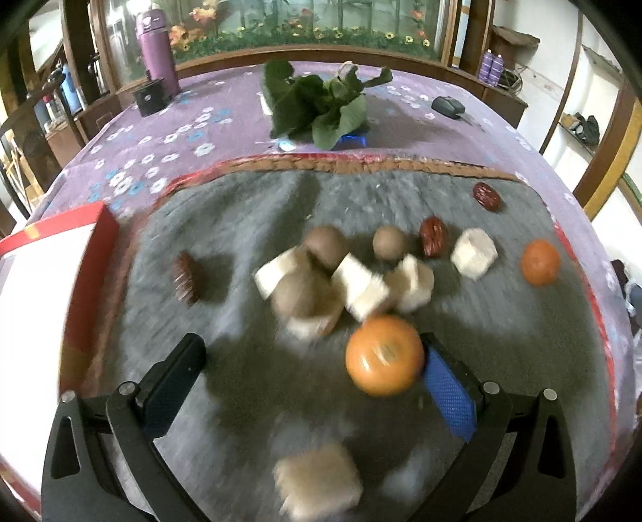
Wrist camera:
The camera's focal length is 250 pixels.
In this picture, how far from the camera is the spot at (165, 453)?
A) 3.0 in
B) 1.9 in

A) 3.0 in

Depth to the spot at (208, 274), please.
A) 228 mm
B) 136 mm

B) 136 mm

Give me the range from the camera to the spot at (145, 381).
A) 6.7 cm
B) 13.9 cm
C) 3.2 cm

A) 6.7 cm

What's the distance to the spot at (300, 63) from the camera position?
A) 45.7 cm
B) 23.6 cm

A) 45.7 cm

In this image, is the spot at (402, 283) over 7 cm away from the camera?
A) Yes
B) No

A) Yes

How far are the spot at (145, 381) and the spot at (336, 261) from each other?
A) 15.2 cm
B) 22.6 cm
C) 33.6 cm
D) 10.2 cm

D) 10.2 cm

